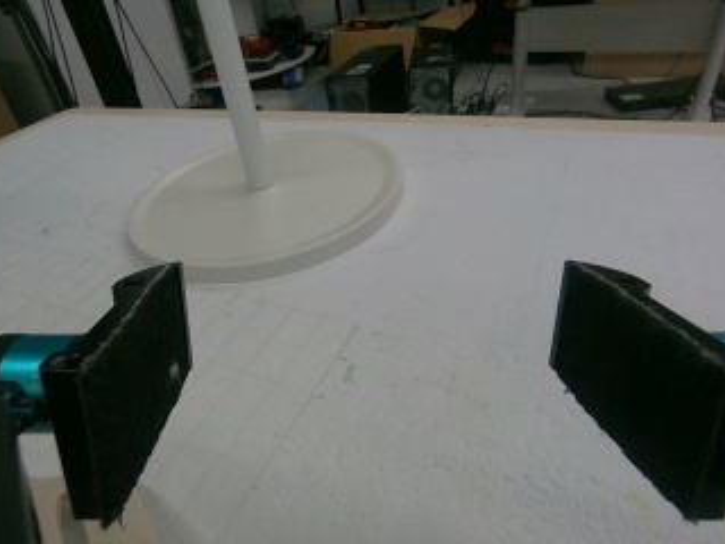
Does the gap between the lens and the spot at pixel (535, 60) exceed 120 cm?
yes

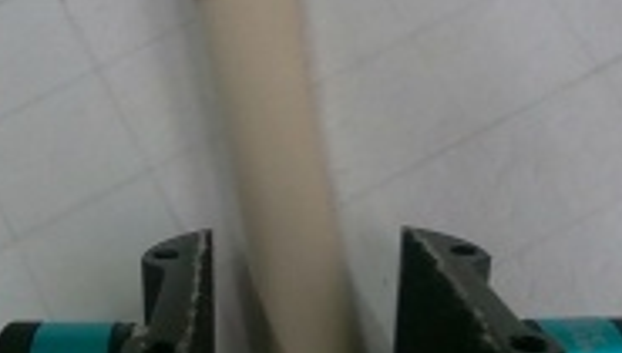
Does the gap between the lens and the spot at pixel (183, 344) exceed 10 cm?
no

